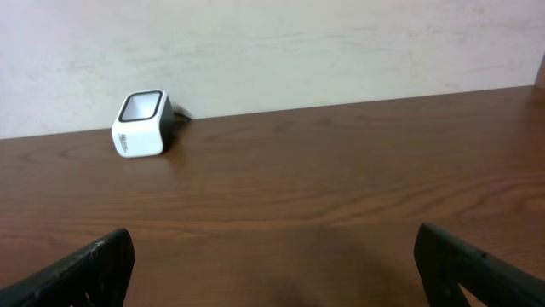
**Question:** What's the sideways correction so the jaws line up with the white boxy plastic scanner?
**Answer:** Left 21.9 cm.

